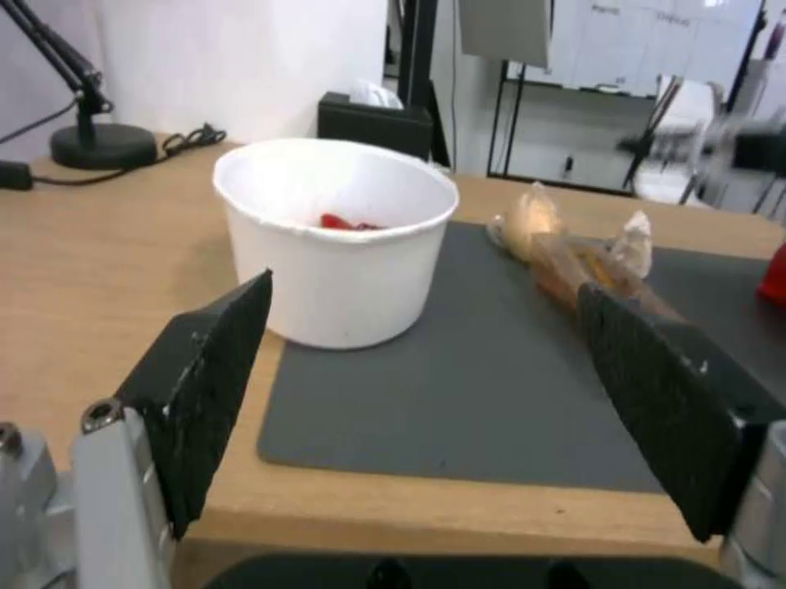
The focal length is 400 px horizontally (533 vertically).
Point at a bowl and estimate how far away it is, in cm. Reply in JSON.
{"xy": [336, 236], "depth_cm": 28.9}
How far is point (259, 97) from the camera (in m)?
0.803
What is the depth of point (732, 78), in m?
2.930
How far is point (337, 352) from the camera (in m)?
0.355
